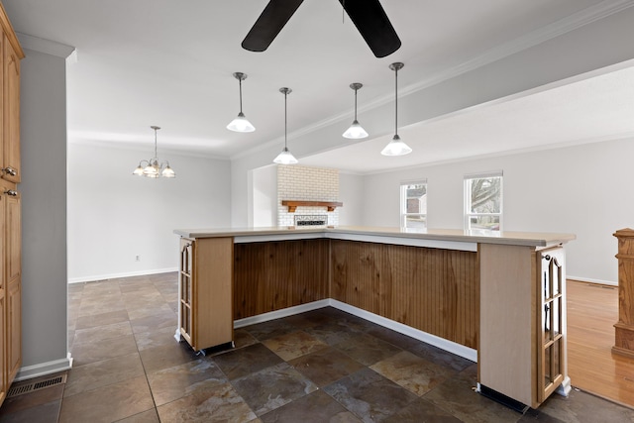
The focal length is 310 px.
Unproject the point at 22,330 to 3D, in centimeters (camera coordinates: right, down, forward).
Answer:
(-208, 84, 221)

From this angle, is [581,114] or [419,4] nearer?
[419,4]

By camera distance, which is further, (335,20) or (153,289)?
(153,289)

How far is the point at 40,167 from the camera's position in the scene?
7.57 ft

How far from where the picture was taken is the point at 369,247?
10.9 feet

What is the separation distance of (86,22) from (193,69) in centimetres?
84

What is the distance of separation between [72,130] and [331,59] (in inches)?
169

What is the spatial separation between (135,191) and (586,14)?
21.5ft

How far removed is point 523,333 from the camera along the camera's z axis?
184 cm

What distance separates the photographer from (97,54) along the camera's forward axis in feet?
8.55

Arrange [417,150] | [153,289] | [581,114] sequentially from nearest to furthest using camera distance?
[581,114], [153,289], [417,150]

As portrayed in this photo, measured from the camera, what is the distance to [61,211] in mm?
2393

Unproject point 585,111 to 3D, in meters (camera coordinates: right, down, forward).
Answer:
(3.20, -1.19, 3.72)

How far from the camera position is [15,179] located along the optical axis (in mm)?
2068

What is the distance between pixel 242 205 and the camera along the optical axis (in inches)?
267

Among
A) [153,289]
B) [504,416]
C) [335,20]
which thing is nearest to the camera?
[504,416]

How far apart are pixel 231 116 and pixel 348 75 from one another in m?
1.88

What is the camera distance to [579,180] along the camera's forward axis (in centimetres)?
535

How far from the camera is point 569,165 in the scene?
17.8 ft

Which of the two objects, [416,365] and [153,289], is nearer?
[416,365]

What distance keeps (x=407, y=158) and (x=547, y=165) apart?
97.3 inches

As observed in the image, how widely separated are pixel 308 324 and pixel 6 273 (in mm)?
2391

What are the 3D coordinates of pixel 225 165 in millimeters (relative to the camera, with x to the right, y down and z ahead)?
(-2062, -1025, 7035)
